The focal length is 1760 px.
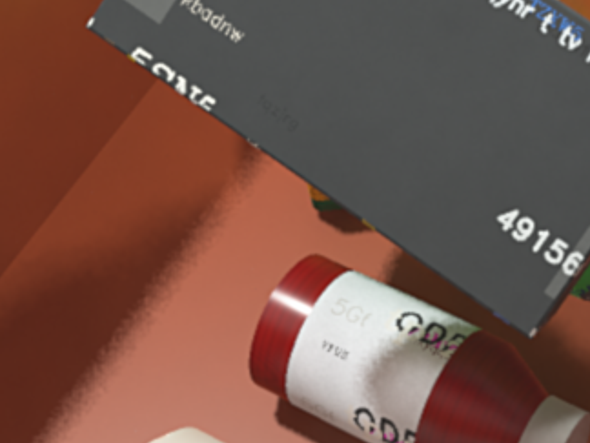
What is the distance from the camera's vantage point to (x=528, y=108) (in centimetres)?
37.6

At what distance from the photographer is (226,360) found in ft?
2.043

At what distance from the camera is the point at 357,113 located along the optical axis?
0.384 m

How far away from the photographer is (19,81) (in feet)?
2.022

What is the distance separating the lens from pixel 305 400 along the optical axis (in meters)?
0.578

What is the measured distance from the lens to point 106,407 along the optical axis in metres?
0.620

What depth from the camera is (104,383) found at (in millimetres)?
625
